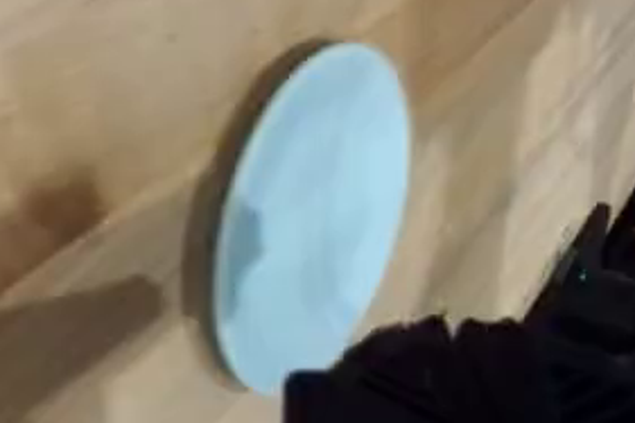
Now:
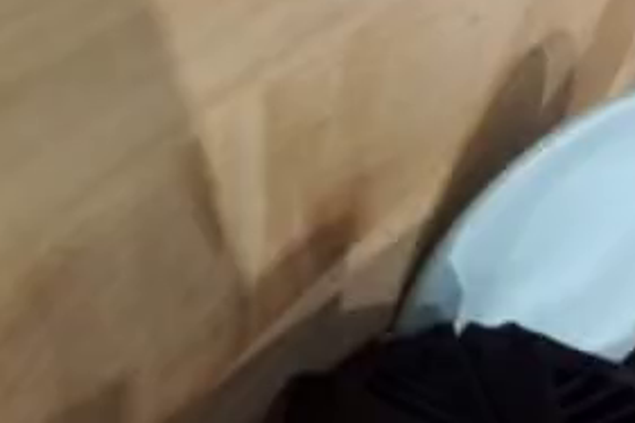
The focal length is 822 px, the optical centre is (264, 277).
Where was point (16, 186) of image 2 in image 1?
out of view
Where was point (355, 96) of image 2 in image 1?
[38, 98]
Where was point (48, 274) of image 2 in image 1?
out of view
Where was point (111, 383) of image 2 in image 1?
out of view
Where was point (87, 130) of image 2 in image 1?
out of view
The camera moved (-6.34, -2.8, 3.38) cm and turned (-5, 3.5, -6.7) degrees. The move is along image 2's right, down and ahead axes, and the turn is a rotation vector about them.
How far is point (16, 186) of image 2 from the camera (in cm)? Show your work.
In image 1: out of view, so can't triangulate
Depth by eye ~ 7.3 cm
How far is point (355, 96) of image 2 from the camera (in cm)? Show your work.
In image 1: (38, 98)
Lens distortion: small
Corrected for the turn = (38, 98) rotated by (5, -3.5, 6.7) degrees = (5, -12)
Parallax in x = 5 - 355 = -350 px
Pixels from centre = 5 - 264 = -259 px
Depth = (focal length * move right - pixels from centre * move ahead) / parallax = (822 * (-6.34) - (-259) * 3.38) / (-350) = (-5211.48 - (-875.42)) / (-350) = -4336.06 / (-350) = 12.4 cm
